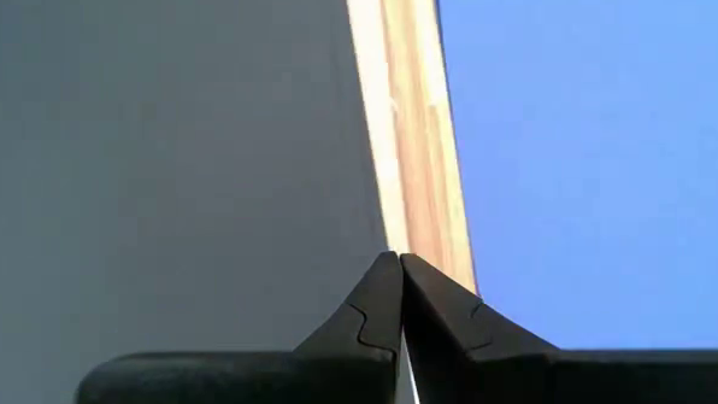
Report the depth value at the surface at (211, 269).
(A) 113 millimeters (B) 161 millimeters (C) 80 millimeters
(B)
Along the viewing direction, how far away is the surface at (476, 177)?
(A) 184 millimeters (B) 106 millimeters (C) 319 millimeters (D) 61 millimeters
(A)
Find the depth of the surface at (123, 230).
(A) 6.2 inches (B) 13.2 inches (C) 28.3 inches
(A)
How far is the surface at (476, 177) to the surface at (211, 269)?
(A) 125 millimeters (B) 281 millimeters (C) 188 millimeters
(A)
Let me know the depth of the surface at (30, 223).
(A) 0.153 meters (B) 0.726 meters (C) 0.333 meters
(A)
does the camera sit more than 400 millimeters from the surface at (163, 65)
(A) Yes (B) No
(B)
